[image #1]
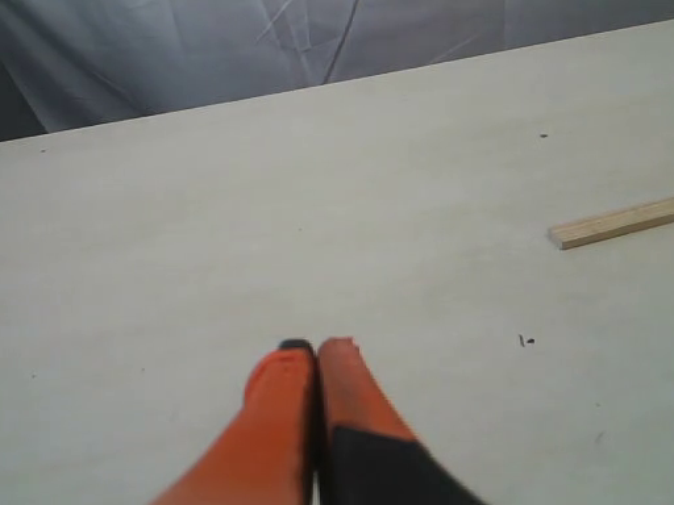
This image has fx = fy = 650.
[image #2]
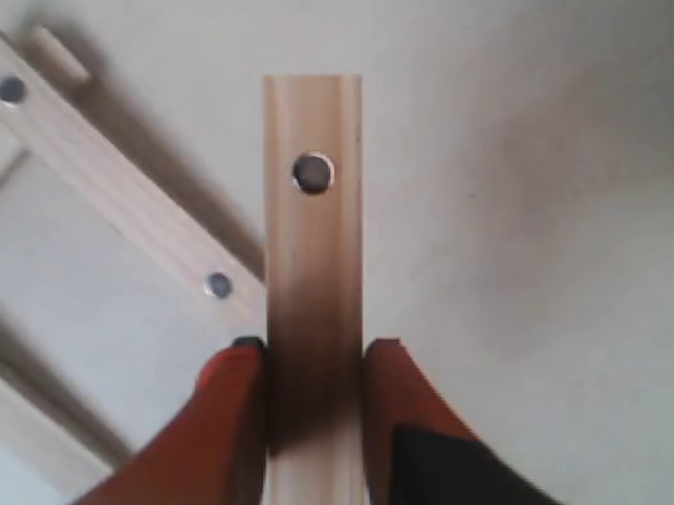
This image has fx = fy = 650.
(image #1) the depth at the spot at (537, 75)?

63.7 cm.

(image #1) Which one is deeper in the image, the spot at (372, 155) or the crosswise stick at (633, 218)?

The spot at (372, 155).

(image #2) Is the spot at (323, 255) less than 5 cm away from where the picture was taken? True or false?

False.

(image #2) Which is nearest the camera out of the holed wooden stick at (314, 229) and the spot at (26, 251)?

The holed wooden stick at (314, 229).

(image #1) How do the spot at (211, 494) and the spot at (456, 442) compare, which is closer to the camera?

The spot at (211, 494).

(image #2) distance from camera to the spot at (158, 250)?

18.1 cm.

